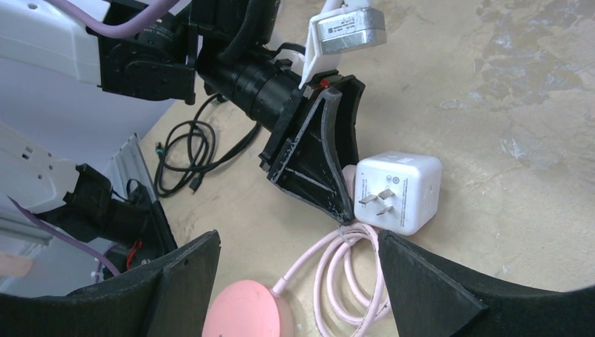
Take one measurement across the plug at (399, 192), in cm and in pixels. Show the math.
Actual span ≈ 7.0 cm
Edge pixels: (355, 187), (437, 198)
Span in the image = √((437 - 355)² + (198 - 187)²) = 83 px
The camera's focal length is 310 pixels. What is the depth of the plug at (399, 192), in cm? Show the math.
Depth = focal length × actual span / span in the image = 310 × 7.0 / 83 = 26.1 cm
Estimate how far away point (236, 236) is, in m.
0.40
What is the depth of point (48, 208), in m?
0.38
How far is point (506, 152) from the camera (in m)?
0.27
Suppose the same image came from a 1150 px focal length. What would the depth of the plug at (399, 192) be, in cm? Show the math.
Depth = focal length × actual span / span in the image = 1150 × 7.0 / 83 = 97.0 cm
